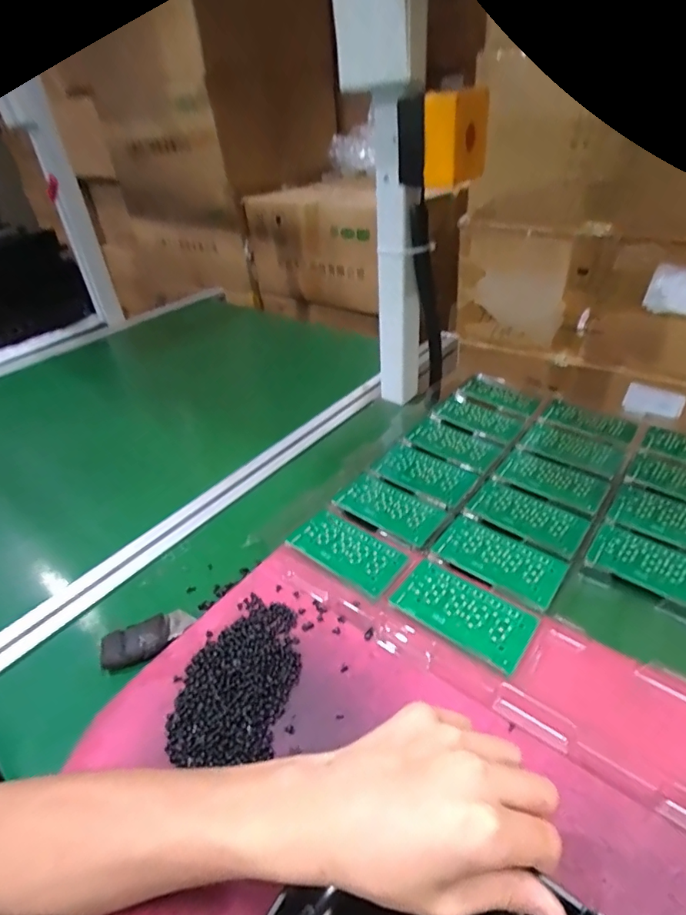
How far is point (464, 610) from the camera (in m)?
0.395
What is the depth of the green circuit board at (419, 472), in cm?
54.4
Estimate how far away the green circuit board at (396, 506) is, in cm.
49.9
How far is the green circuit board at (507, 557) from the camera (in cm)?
44.0
